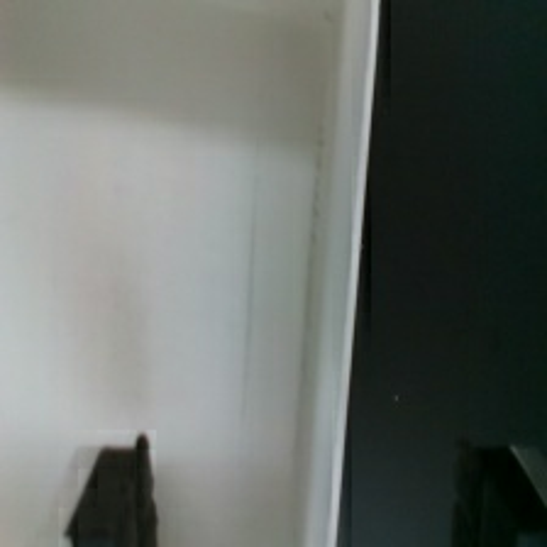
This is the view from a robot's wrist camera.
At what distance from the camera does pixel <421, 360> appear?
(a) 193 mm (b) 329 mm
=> a
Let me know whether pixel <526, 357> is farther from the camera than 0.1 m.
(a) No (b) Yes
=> b
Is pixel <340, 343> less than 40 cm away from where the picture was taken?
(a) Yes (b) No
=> a
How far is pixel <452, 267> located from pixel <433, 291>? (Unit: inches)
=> 0.4 in.
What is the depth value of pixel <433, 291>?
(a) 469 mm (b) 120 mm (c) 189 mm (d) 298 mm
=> c
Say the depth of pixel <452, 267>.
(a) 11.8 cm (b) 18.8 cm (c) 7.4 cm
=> b
